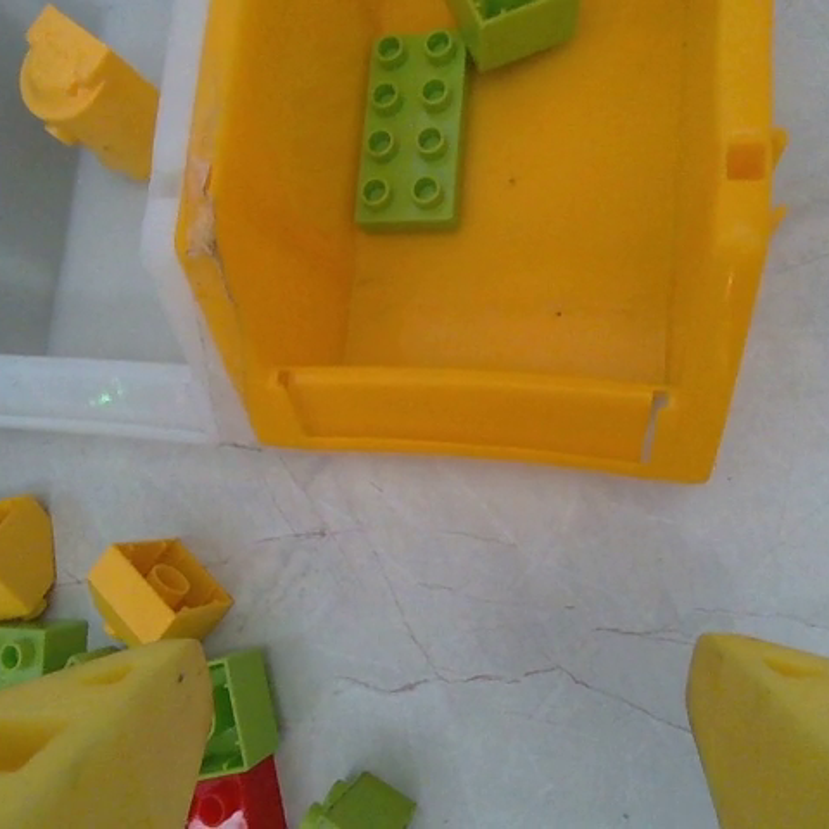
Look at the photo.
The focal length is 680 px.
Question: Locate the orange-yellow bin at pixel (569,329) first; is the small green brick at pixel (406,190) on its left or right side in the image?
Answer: Left

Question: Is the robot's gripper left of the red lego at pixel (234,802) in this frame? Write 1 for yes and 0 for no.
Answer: 0

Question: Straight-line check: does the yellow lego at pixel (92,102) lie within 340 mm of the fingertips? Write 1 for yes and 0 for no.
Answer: 1

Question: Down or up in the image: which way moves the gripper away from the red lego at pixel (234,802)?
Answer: Up

